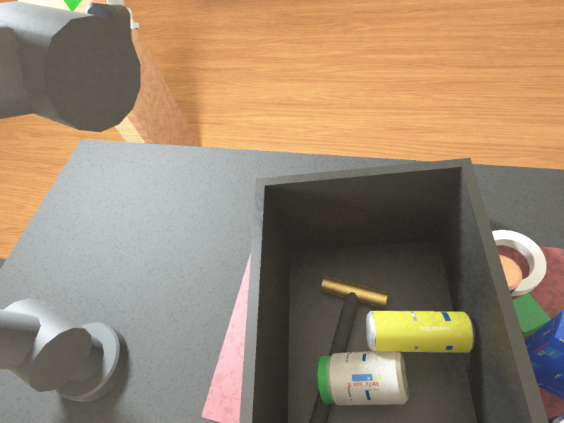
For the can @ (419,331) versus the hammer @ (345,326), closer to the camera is the can.
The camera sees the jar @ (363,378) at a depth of 20.7 inches.
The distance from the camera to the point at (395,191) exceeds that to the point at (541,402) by 8.1 inches.
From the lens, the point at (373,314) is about 21.2 inches away.
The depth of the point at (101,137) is 88.3 inches.
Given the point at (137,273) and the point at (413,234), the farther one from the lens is the point at (137,273).
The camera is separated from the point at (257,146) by 78.1 inches.
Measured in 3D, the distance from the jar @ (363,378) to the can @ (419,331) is 3.8 inches.
